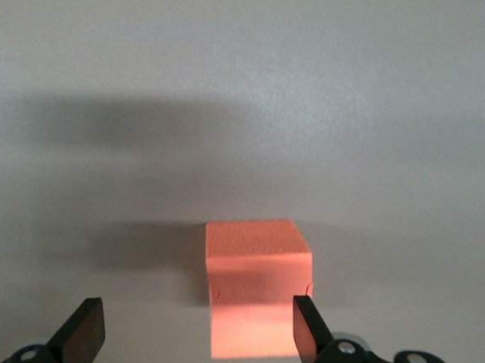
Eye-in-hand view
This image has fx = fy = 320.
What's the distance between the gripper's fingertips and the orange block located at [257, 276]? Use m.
0.034
